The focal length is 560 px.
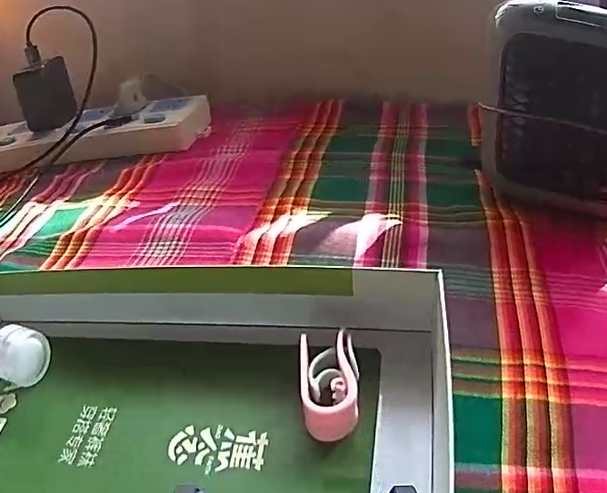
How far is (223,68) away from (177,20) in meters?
0.071

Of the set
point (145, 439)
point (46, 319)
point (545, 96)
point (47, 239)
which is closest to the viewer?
point (145, 439)

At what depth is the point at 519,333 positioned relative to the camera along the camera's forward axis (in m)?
0.251

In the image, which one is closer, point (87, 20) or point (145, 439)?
point (145, 439)

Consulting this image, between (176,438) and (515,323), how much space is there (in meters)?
0.167

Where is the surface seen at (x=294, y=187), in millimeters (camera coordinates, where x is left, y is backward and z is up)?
(6, -388, 41)

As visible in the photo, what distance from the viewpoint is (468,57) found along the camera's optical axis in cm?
48.9

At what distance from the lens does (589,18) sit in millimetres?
280

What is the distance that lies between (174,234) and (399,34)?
0.977ft

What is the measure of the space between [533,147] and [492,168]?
3.3 cm

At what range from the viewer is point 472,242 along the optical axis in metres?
0.317

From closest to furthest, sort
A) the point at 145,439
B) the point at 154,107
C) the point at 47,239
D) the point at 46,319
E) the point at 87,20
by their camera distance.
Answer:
the point at 145,439
the point at 46,319
the point at 47,239
the point at 154,107
the point at 87,20

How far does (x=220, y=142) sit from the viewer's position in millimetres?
474

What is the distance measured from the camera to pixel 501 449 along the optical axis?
198 mm

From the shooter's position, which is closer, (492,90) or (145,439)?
(145,439)

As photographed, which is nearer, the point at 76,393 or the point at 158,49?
the point at 76,393

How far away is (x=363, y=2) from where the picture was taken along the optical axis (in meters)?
0.489

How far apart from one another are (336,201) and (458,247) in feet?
0.298

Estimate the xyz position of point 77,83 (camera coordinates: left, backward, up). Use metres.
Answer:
(0.256, -0.596, 0.199)

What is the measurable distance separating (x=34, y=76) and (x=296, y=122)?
24.9 centimetres

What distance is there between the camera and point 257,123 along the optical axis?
49.9 cm

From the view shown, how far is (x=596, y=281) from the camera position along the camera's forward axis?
282 millimetres

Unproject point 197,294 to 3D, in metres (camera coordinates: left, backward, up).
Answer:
(0.049, -0.259, -0.022)
